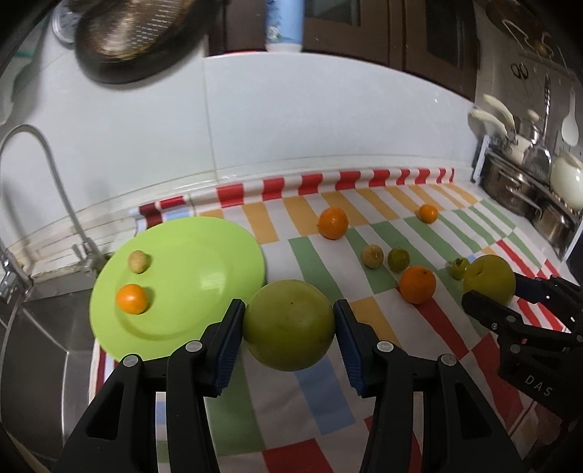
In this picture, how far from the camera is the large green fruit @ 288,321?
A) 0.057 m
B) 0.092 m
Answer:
B) 0.092 m
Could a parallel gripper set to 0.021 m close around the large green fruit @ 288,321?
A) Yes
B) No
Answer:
B) No
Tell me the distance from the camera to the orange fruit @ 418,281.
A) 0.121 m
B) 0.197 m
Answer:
B) 0.197 m
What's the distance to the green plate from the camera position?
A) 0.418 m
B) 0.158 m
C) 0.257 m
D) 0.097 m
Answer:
C) 0.257 m
